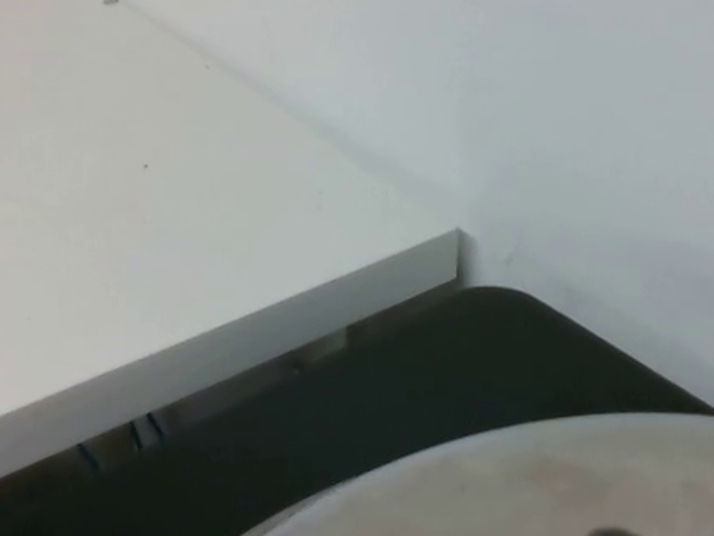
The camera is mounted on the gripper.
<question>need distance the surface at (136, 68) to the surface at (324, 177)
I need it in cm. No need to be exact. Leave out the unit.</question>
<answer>20</answer>
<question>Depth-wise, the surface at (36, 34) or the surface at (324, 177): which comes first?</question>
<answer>surface at (324, 177)</answer>
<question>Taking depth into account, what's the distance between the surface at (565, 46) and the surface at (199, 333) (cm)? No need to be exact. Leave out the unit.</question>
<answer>22</answer>
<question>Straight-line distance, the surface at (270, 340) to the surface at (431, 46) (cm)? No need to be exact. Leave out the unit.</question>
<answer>17</answer>
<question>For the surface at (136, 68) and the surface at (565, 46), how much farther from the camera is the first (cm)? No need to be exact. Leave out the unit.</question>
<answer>28</answer>
